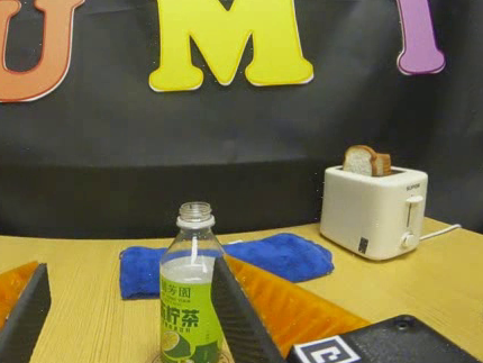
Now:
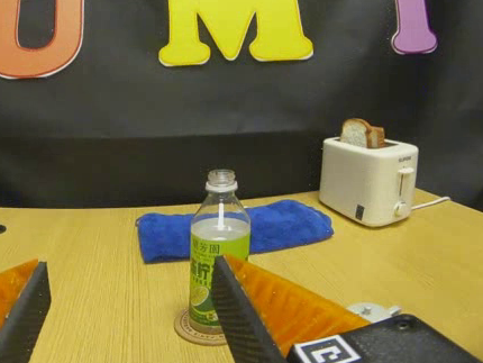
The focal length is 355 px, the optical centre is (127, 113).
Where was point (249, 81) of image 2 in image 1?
[245, 107]
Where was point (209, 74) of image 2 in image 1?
[202, 100]
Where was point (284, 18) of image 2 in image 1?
[282, 39]
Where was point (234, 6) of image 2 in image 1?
[229, 27]
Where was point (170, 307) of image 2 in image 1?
[143, 348]
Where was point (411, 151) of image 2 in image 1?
[420, 178]
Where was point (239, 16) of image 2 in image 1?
[235, 37]
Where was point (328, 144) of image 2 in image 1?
[330, 173]
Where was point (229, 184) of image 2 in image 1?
[204, 220]
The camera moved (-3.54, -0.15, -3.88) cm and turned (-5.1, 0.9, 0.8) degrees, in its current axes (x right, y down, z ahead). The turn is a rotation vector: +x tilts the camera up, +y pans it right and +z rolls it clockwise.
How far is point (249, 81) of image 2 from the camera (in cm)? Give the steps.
In image 1: (245, 107)
Lens distortion: too large to triangulate
Depth by eye ~ 68.7 cm
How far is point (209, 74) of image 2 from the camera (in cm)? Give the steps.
In image 1: (202, 100)
Lens distortion: too large to triangulate
Depth by eye ~ 69.8 cm
